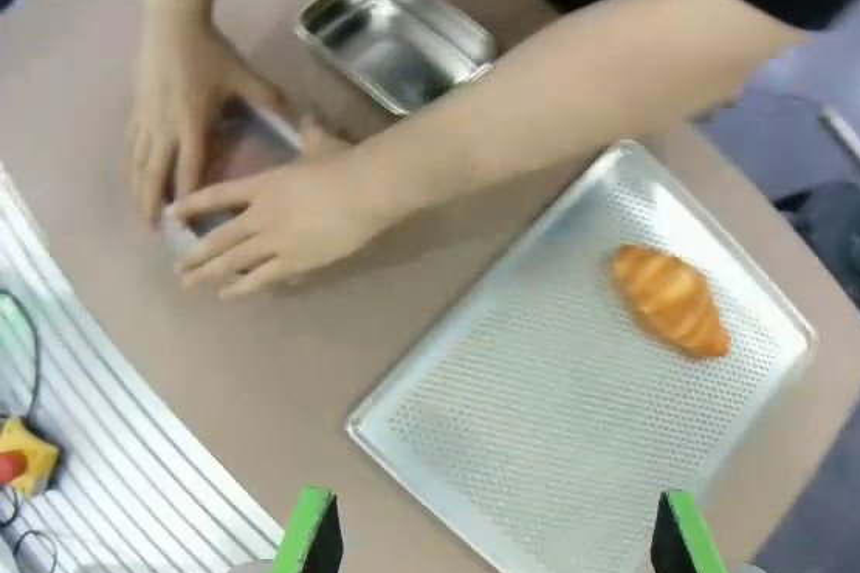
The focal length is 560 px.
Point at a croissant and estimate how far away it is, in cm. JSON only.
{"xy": [670, 299], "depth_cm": 49.6}
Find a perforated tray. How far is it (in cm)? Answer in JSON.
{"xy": [535, 420], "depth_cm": 51.2}
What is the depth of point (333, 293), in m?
0.500
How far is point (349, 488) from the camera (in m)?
0.484
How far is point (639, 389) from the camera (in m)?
0.529
